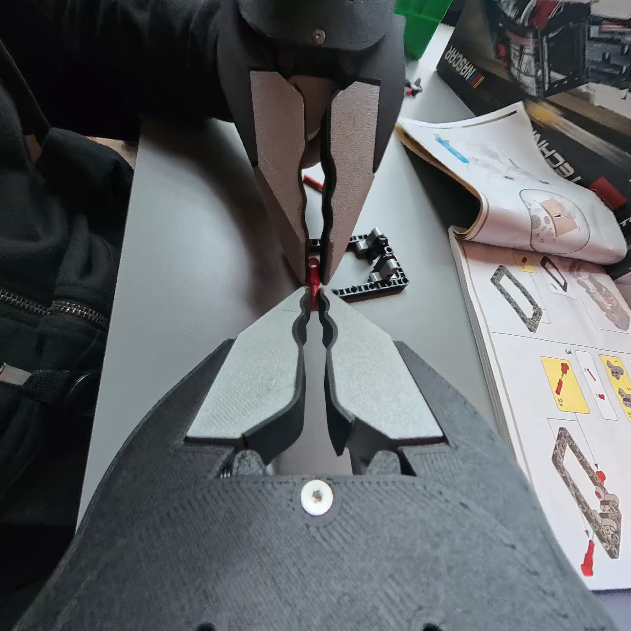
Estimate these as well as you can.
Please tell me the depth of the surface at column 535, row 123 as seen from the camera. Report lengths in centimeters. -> I'd estimate 35.1 cm.
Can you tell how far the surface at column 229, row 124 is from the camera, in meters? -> I'd say 0.269 m.
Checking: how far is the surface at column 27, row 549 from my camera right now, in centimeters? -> 15.3 cm from the camera.
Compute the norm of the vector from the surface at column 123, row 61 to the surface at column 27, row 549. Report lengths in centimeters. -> About 33.6 cm apart.
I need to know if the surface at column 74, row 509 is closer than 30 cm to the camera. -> yes
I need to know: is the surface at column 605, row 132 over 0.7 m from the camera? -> no
